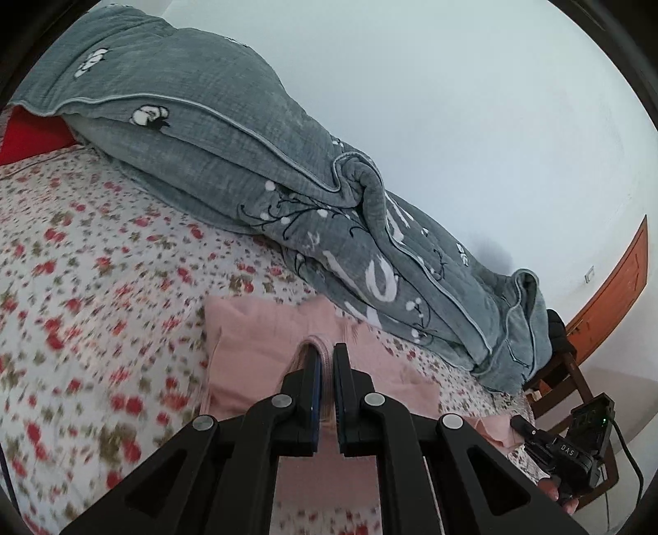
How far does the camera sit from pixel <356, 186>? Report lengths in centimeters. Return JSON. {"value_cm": 45.0}
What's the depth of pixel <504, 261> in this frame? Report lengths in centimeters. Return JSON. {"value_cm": 82.0}
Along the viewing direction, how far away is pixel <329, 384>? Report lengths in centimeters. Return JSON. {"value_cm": 10.6}
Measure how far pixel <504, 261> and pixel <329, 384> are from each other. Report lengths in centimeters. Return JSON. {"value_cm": 101.6}
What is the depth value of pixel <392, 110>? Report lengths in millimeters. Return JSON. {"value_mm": 559}
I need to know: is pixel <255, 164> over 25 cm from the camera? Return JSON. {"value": true}
